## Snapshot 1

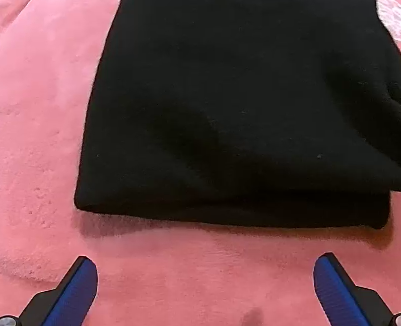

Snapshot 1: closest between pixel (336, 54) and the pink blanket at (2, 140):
pixel (336, 54)
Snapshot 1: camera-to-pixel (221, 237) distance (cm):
16.5
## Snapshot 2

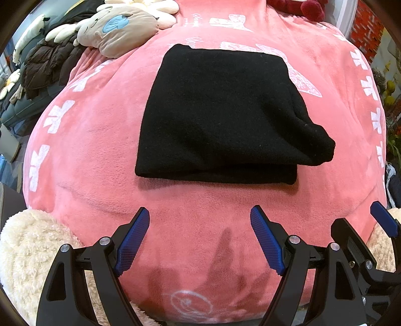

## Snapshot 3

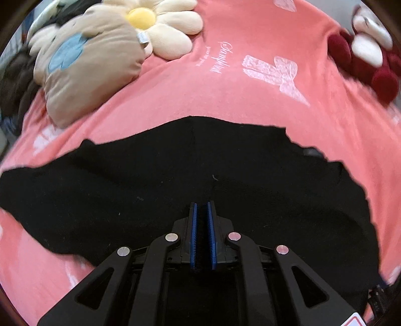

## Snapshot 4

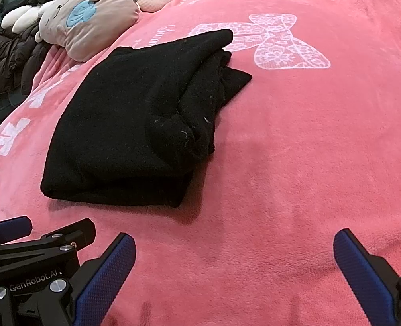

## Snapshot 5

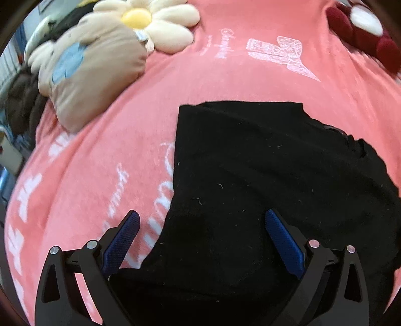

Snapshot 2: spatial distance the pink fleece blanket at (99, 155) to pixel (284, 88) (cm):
25.1
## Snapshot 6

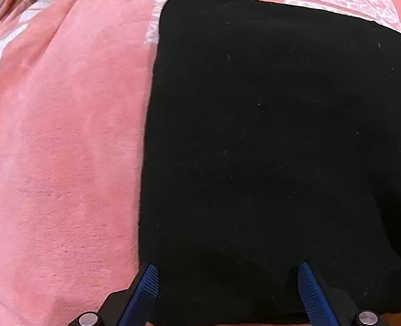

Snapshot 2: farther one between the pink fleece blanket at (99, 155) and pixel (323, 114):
pixel (323, 114)
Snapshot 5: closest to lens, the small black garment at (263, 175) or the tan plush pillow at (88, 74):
small black garment
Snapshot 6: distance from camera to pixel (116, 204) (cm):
17.4
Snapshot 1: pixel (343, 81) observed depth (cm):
14.2
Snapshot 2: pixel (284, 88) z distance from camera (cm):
13.7
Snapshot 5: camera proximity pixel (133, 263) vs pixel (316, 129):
pixel (133, 263)
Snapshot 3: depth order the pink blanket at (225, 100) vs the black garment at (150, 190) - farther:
pink blanket
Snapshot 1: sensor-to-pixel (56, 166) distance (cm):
18.7
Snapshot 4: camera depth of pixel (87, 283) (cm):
7.2
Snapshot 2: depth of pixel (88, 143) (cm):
19.8
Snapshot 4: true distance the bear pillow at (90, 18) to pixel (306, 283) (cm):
82.2
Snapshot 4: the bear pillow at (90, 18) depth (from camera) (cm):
61.1
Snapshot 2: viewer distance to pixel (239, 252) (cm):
13.6
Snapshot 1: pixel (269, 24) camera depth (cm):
16.2
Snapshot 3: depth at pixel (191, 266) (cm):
6.4
